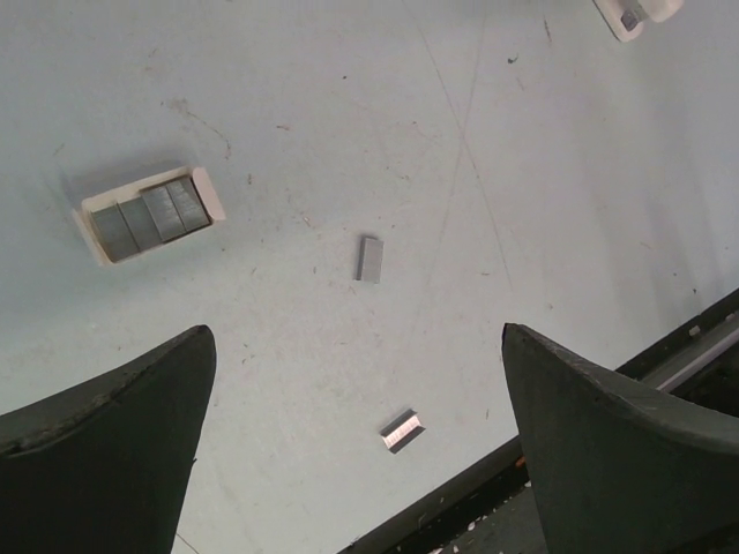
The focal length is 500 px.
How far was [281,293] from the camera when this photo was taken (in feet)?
0.922

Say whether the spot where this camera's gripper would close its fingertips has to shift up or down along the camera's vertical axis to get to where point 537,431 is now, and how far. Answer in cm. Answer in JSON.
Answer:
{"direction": "down", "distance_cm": 1.9}

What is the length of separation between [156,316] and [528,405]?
19.6cm

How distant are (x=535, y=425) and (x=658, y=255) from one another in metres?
0.365

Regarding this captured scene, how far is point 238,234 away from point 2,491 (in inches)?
8.60

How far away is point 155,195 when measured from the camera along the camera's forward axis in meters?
0.252

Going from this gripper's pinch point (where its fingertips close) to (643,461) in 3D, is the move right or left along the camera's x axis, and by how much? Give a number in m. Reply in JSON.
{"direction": "right", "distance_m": 0.045}

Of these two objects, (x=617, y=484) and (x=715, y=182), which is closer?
(x=617, y=484)

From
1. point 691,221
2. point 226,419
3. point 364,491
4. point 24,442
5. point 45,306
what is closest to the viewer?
point 24,442

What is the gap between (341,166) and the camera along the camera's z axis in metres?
0.301

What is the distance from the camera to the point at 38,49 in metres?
0.236

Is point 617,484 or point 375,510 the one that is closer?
point 617,484

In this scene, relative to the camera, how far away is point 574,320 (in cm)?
37.6

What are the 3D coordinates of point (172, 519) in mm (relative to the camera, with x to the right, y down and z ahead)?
(-47, 58, 116)

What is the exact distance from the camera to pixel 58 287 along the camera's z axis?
9.24 inches

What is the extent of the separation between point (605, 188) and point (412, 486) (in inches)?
10.74

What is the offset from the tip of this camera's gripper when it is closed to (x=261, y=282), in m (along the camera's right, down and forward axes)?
(-0.057, -0.015, 0.127)

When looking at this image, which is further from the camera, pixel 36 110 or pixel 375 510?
pixel 375 510

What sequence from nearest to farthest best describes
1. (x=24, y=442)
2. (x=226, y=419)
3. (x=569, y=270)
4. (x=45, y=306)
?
(x=24, y=442), (x=45, y=306), (x=226, y=419), (x=569, y=270)

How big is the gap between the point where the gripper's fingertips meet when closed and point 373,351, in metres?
0.157

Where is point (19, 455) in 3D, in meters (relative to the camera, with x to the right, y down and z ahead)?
(-0.046, 0.024, 0.064)

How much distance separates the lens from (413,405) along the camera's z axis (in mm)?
313

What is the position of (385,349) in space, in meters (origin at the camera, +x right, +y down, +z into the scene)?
(0.009, 0.045, 0.307)

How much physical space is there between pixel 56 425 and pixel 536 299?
33.2 centimetres

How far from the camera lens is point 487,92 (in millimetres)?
352

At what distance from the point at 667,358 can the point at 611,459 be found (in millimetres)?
398

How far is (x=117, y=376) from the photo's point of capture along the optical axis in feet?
0.335
